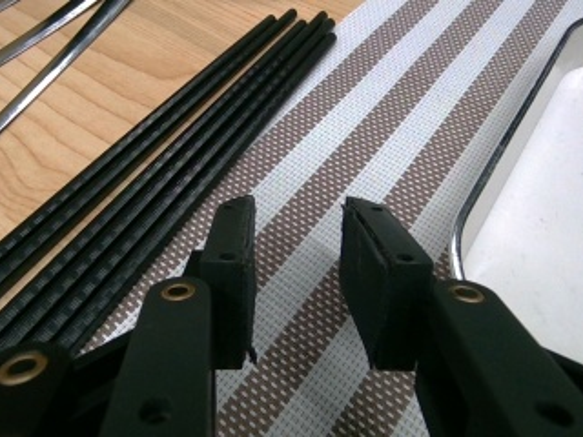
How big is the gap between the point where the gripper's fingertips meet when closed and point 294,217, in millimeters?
11

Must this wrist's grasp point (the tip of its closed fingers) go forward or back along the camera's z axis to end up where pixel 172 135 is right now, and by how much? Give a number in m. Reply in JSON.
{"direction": "forward", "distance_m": 0.022}

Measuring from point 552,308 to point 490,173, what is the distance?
0.04 m

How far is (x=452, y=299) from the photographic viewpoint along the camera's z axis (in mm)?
67

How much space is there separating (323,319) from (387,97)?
0.09 meters

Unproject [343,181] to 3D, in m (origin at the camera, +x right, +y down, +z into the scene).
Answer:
(0.017, -0.012, 0.129)

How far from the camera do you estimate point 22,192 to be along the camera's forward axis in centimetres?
12.0

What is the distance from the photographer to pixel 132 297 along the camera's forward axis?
105mm

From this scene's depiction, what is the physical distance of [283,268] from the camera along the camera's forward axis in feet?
0.37

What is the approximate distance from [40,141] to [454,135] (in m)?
0.14

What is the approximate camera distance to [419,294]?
7.1cm

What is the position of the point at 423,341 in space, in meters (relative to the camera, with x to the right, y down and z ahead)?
(0.024, 0.022, 0.072)

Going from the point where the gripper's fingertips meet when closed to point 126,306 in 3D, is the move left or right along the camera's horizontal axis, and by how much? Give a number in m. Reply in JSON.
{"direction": "left", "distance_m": 0.046}

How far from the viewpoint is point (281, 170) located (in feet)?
0.42

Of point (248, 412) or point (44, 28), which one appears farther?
point (44, 28)

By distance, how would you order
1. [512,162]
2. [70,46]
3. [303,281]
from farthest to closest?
[70,46] → [512,162] → [303,281]

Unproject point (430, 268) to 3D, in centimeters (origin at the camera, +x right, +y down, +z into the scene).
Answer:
(2.4, 0.9, 7.0)

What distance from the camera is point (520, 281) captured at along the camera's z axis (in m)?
0.12

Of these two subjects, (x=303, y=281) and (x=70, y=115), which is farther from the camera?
(x=70, y=115)

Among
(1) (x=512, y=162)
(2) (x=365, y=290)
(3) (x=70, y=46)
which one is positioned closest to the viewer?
(2) (x=365, y=290)

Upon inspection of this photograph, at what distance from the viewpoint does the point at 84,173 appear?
0.12 metres

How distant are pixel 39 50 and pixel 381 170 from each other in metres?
0.14

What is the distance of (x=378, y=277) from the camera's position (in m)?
0.07

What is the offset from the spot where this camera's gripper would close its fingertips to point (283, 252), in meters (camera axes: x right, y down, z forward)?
(-0.004, 0.003, 0.002)

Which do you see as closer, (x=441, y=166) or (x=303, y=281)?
(x=303, y=281)

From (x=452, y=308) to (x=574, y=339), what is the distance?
6.6 cm

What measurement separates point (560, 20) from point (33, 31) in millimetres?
226
